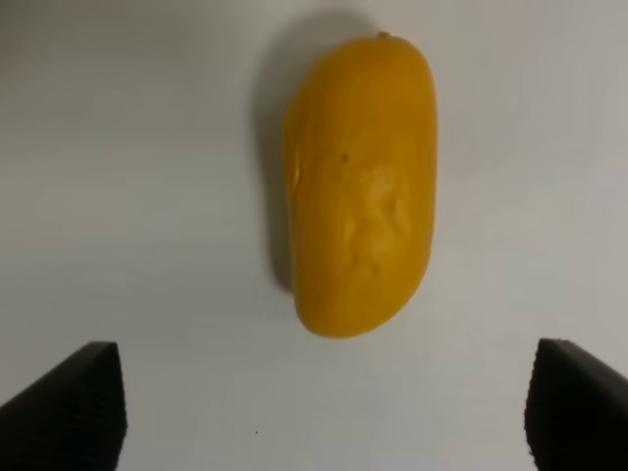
1. Give the pixel coordinates of a mango.
(362,183)
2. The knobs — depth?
The camera can't see the knobs from here.
